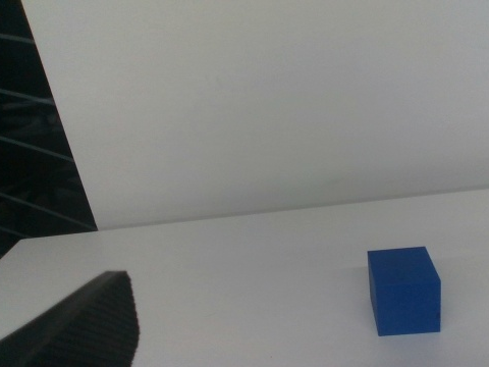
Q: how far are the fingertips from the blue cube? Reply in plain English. 0.255 m.
